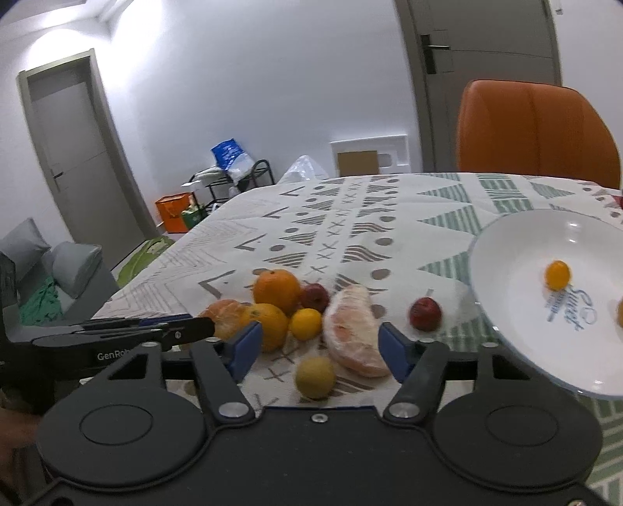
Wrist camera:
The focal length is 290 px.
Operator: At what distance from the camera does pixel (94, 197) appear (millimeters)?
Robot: 1918 millimeters
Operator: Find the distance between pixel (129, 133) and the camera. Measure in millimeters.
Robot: 2073 millimeters
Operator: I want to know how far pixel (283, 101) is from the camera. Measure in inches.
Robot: 63.4 inches
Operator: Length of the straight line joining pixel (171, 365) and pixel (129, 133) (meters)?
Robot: 2.876 meters
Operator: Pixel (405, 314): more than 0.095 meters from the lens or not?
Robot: Yes
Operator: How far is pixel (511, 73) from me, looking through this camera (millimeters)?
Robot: 1048 millimeters
